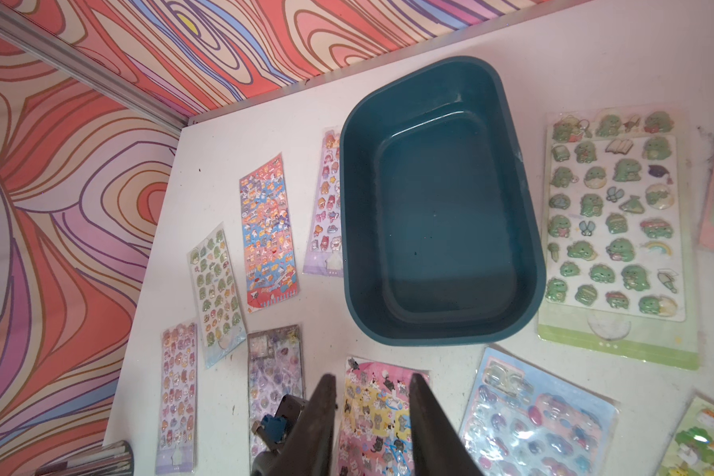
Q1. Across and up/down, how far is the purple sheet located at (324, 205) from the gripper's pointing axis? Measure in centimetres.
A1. It's 6.8 centimetres left and 4.6 centimetres down.

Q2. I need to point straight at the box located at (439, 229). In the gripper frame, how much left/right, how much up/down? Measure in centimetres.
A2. Shift 7.5 centimetres right and 3.9 centimetres down.

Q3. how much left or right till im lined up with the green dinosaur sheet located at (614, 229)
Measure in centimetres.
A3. Approximately 20.8 centimetres right.

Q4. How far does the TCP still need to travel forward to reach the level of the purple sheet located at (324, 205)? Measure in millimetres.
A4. Something like 298 millimetres.

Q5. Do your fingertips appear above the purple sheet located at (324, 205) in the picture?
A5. No.

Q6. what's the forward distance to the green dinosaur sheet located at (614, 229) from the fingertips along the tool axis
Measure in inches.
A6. Looks like 5.8 inches.

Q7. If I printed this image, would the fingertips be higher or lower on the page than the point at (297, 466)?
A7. The fingertips are higher in the image.

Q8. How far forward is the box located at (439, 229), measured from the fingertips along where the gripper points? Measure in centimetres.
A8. About 20.8 centimetres along the axis.

